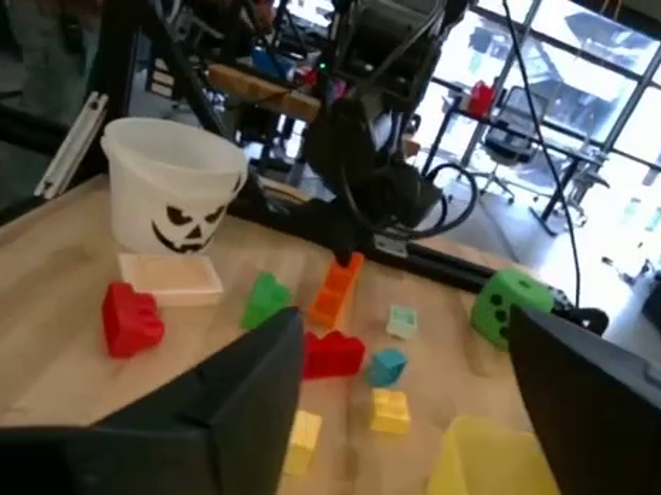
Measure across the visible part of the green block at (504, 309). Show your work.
Physical size ≈ 10.2 cm
Edges: (481, 333), (534, 280)
Size in pixels = sqrt((534 - 481)^2 + (333 - 280)^2) = 75 px
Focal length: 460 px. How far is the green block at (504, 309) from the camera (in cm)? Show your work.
Distance from the camera = focal length * physical size / size in pixels = 460 * 10.2 / 75 = 62.6 cm
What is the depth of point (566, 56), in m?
4.750
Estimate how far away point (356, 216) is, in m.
0.464
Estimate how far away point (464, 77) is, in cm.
471.3
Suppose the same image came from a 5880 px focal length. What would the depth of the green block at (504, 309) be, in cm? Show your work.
Distance from the camera = focal length * physical size / size in pixels = 5880 * 10.2 / 75 = 799.7 cm
